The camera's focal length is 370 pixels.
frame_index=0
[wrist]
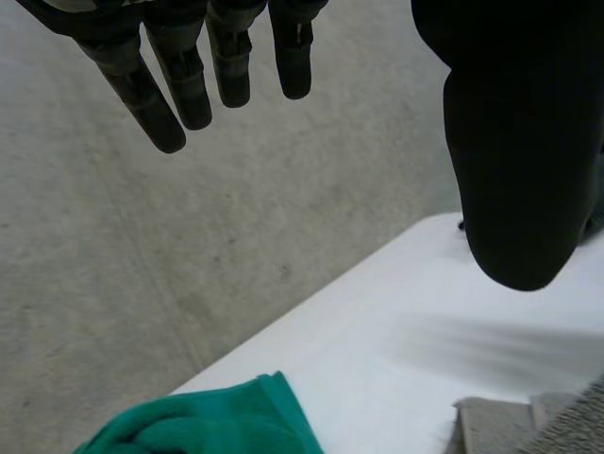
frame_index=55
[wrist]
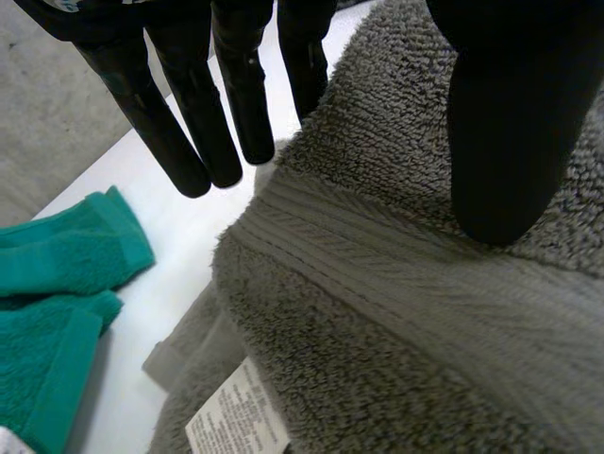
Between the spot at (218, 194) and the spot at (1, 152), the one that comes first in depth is the spot at (218, 194).
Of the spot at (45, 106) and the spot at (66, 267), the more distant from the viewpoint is the spot at (45, 106).
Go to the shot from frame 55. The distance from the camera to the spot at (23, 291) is 270 mm.
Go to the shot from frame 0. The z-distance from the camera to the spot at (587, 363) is 313 mm.
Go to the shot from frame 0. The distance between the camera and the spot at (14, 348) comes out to 469 mm.
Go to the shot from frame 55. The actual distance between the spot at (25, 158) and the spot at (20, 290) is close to 324 mm.
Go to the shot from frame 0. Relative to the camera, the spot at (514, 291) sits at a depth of 452 mm.
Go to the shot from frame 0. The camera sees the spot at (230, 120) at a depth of 641 mm.
